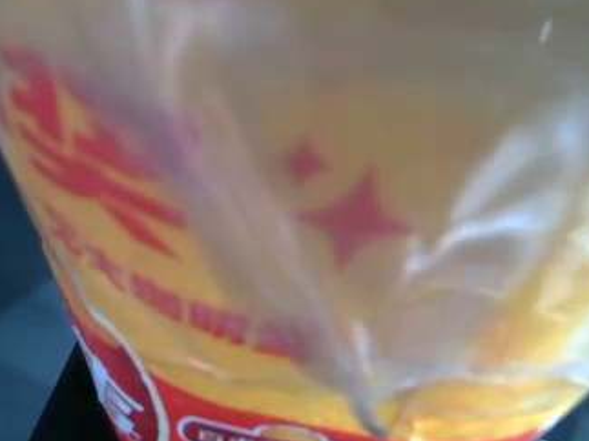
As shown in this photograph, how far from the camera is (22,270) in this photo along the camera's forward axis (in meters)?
0.300

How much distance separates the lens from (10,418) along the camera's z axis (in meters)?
0.247

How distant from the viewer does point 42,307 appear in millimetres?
290

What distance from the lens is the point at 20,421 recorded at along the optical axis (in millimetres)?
248

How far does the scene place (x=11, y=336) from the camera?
27.3 cm
